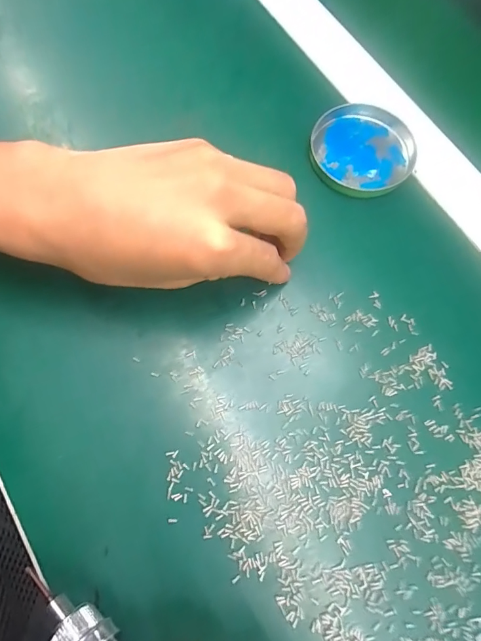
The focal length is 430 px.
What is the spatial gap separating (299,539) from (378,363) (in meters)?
0.100

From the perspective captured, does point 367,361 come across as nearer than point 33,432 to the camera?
No

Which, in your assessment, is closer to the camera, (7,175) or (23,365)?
(7,175)

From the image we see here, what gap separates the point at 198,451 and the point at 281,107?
228mm

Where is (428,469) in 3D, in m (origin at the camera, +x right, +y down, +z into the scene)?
(0.097, 0.076, 0.228)

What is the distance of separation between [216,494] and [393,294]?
149mm

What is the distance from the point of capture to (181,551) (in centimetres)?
20.9

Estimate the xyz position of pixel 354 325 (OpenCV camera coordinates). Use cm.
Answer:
(6.5, 0.2, 24.8)

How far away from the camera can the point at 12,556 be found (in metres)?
0.278

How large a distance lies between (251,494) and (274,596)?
0.045 m

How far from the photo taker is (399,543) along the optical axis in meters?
0.217

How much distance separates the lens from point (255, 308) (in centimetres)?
24.7

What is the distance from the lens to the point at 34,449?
0.712 feet

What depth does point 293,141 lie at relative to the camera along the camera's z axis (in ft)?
0.928

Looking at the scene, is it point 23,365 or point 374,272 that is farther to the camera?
point 374,272

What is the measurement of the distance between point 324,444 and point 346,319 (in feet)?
0.231

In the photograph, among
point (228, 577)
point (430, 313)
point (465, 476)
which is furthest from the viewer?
point (430, 313)

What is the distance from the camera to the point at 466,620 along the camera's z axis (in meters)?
0.210

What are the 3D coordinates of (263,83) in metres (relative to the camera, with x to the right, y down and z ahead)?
(0.016, -0.164, 0.292)

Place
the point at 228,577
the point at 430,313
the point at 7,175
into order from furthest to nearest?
the point at 430,313 → the point at 228,577 → the point at 7,175

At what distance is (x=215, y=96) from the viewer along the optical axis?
306mm

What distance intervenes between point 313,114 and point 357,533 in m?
0.250

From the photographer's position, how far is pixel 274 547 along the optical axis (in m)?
0.213
